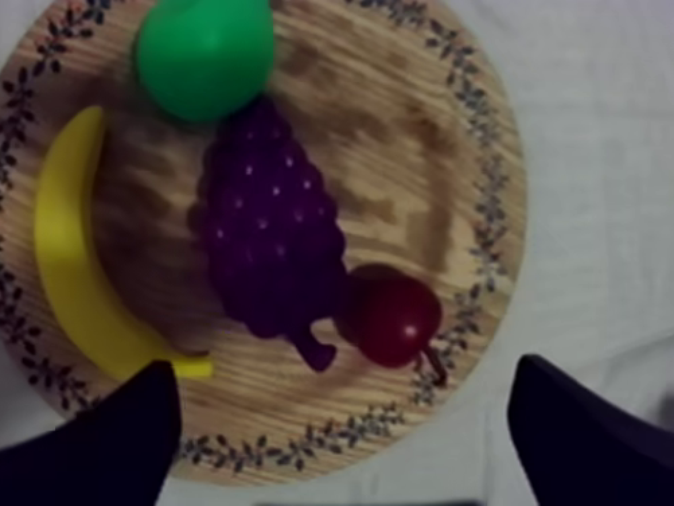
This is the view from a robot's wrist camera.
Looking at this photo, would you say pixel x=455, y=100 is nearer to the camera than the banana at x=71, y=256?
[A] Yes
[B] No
[B]
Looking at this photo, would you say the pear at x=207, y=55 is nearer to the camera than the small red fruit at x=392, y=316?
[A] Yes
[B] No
[A]
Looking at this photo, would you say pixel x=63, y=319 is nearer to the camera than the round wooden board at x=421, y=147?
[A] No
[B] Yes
[B]
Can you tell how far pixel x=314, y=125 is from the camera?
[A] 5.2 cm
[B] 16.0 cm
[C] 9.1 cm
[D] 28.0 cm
[D]
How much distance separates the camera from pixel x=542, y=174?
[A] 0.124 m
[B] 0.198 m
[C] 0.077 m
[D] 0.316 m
[D]
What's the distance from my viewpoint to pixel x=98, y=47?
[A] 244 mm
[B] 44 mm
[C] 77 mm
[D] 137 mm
[A]
